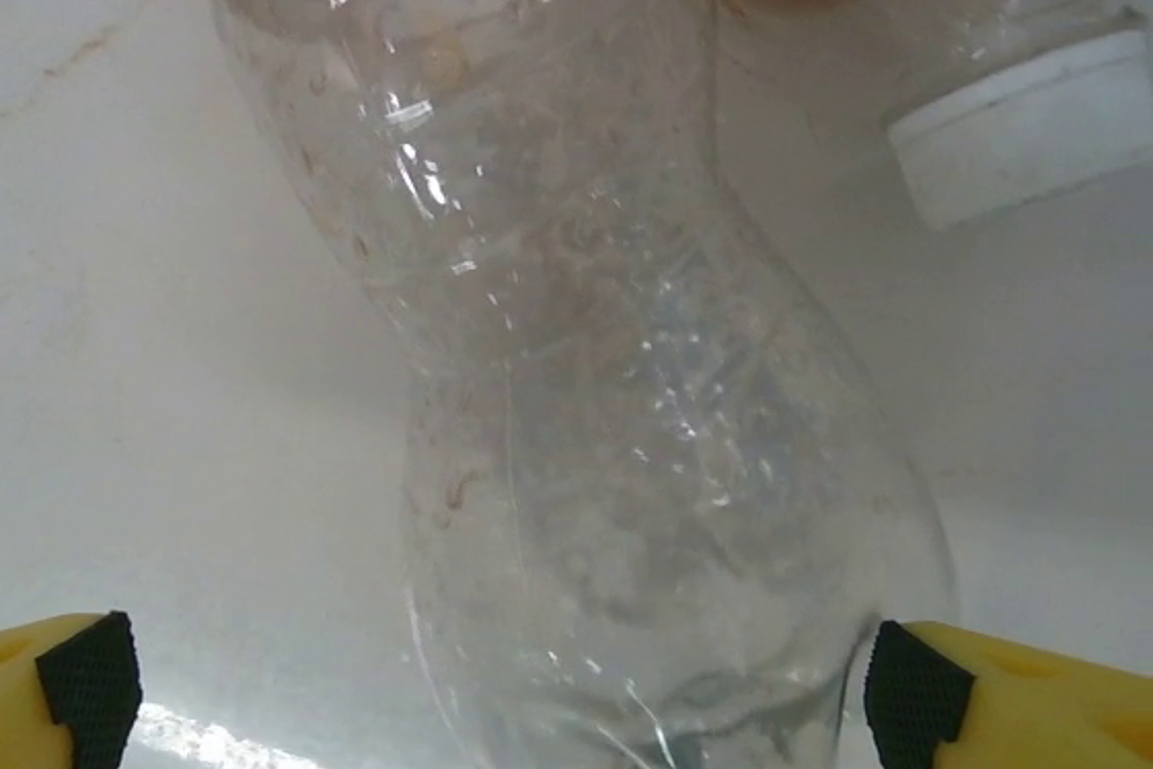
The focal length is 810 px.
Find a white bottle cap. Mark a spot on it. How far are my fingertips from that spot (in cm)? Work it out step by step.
Where the fingertips would meet: pixel (502, 655), depth ≈ 9.4 cm
White bottle cap: pixel (1020, 130), depth ≈ 10.1 cm
Ahead = object depth − fingertip depth = 10.1 − 9.4 = 0.7 cm
Right of the fingertips ≈ 6.5 cm
Down from the fingertips ≈ -6.3 cm
Total distance = √(ahead² + right² + down²) = √(0.7² + 6.5² + (-6.3)²) = 9.1 cm
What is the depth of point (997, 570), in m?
0.142
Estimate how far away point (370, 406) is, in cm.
15.6
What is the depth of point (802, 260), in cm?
14.6
